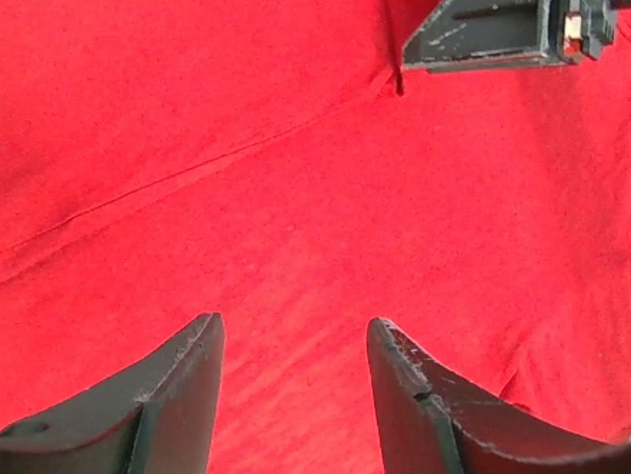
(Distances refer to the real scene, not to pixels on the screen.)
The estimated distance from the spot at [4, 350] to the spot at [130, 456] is 234 millimeters.
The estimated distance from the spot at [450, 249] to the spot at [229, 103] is 180 millimeters.
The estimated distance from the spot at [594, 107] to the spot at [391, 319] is 236 millimeters.
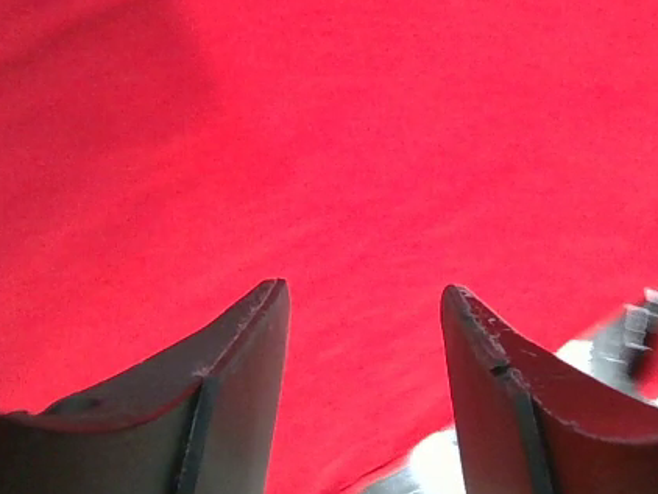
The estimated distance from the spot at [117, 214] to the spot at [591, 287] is 232 millimeters.
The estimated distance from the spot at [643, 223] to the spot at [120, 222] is 250 millimeters.
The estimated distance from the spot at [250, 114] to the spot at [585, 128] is 155 millimeters.
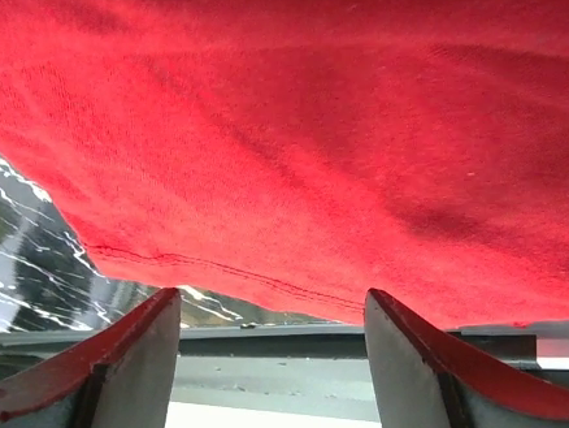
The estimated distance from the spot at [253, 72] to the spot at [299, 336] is 202 millimeters.
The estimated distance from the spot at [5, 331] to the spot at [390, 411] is 402 millimeters.
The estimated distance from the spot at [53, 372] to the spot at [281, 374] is 248 millimeters.
